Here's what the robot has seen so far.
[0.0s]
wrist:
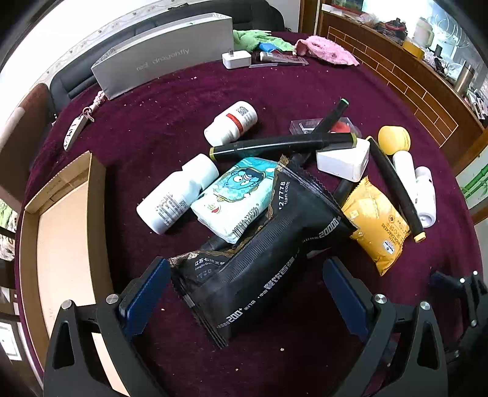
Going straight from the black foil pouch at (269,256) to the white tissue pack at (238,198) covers 5.5 centimeters.
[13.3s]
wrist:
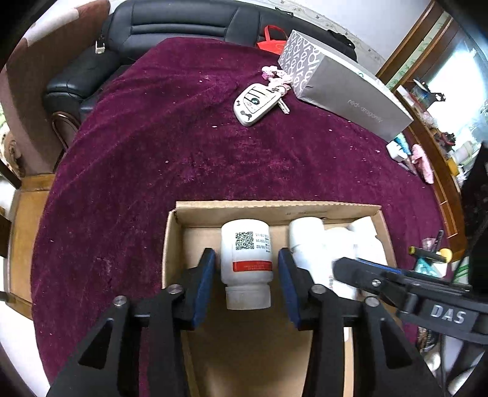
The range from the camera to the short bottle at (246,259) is 10.5 centimeters.
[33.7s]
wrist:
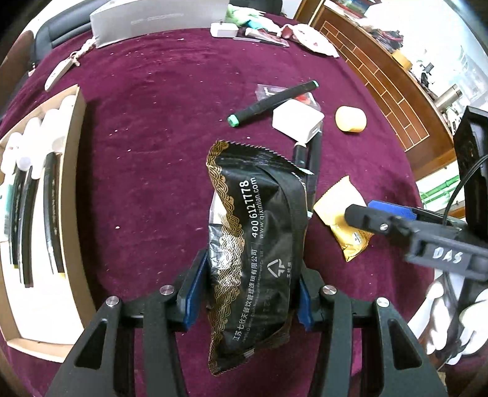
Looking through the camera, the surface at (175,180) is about 17.2 centimeters away.
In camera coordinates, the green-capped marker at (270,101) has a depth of 20.6 centimeters.
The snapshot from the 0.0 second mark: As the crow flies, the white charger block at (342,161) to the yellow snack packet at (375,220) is 6.1 centimeters.
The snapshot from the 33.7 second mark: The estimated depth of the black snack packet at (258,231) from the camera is 8.2 centimeters.
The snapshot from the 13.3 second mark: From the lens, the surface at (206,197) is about 15.2 centimeters away.
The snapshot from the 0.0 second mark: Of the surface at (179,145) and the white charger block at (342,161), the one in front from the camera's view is the white charger block at (342,161).
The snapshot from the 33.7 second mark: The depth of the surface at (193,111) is 20.3 centimeters.
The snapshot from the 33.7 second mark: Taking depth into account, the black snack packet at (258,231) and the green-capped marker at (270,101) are 18.1 centimeters apart.
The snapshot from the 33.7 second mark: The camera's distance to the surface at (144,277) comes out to 13.8 centimeters.
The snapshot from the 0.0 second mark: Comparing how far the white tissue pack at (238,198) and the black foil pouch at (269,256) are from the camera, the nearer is the black foil pouch.
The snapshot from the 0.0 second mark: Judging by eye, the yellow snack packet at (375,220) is 13.5 centimeters from the camera.
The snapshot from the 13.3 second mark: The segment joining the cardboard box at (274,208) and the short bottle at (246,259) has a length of 4.0 centimeters.
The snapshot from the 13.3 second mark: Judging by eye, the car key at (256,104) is 20.3 centimeters from the camera.
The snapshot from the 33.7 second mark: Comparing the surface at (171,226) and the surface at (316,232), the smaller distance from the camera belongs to the surface at (171,226).
